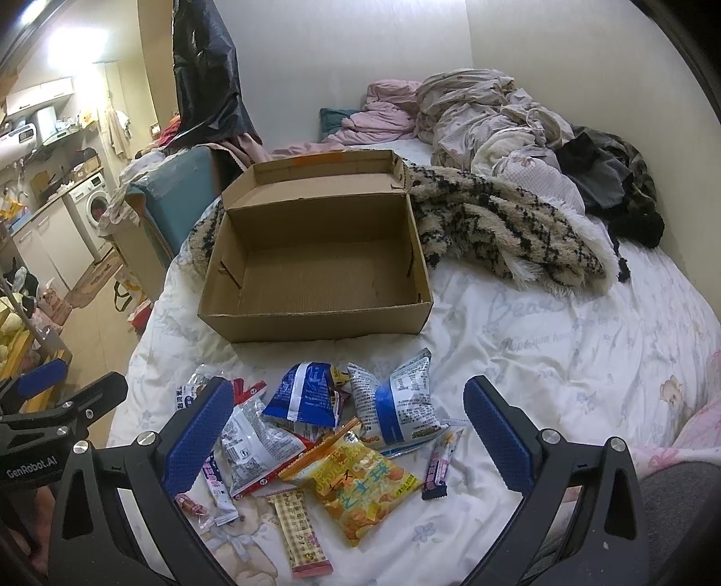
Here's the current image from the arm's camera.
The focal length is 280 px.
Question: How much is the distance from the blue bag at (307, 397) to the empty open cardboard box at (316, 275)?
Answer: 8.9 in

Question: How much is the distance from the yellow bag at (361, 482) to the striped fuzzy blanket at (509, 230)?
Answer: 16.0 in

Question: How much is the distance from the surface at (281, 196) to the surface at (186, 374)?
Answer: 12.0 in

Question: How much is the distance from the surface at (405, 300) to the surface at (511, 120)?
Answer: 30.4 in

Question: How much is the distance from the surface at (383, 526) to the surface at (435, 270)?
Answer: 14.9 in

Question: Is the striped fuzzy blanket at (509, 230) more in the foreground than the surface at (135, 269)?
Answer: Yes

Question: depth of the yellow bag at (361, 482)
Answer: 7.9 in

